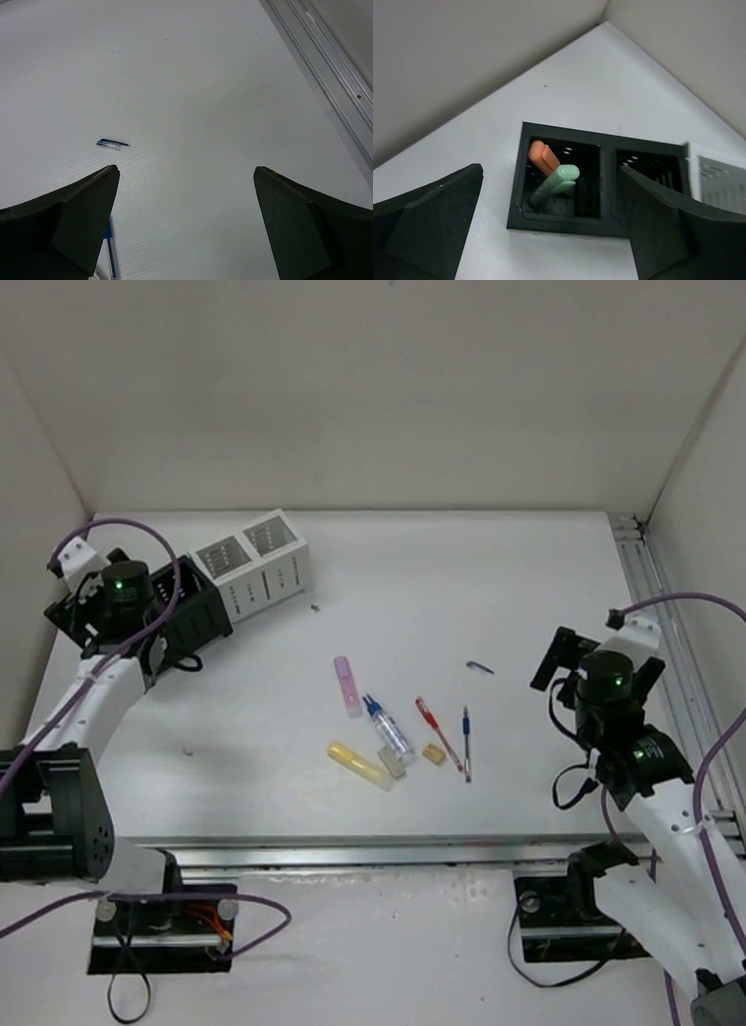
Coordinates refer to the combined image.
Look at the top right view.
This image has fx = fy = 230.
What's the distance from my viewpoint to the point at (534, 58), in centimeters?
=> 45.5 centimeters
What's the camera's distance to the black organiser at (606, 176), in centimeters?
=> 23.1 centimeters
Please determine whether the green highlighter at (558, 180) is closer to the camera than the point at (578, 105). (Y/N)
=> Y
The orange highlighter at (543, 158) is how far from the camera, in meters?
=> 0.228 meters
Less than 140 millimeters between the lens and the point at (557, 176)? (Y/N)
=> N
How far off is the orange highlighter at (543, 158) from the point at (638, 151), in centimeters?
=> 10.3 centimeters
